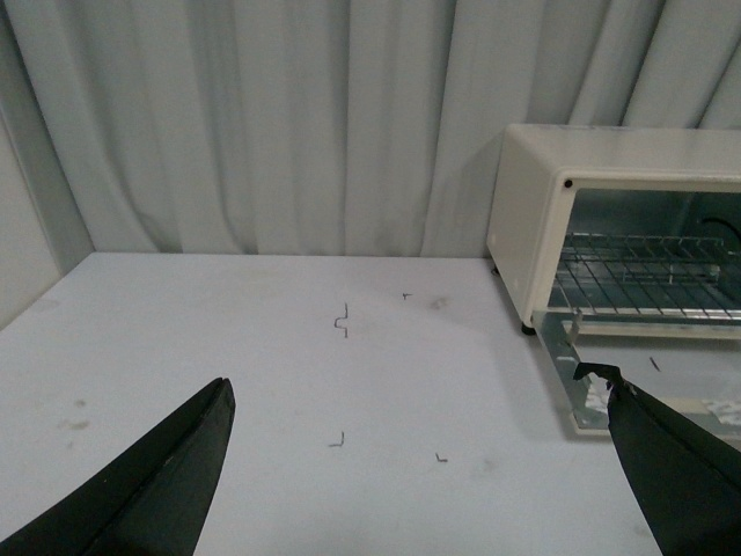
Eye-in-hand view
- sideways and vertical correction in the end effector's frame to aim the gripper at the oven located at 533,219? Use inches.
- 6.3 in to the right; 4.4 in down.
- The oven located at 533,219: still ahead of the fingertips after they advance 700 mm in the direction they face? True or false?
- False.
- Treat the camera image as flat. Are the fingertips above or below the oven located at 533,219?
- Below.
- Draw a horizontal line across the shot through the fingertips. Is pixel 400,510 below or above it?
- Below.
